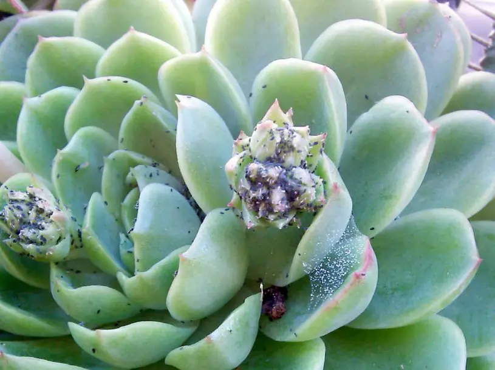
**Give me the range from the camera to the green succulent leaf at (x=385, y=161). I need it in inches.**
8.9 in

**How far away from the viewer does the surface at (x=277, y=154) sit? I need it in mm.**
188 mm

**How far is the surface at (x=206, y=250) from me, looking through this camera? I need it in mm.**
202 mm

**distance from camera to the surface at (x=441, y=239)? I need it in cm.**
21.8 cm

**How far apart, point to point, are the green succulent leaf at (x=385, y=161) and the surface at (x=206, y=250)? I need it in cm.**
6.3 cm

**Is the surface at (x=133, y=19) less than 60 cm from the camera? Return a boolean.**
True

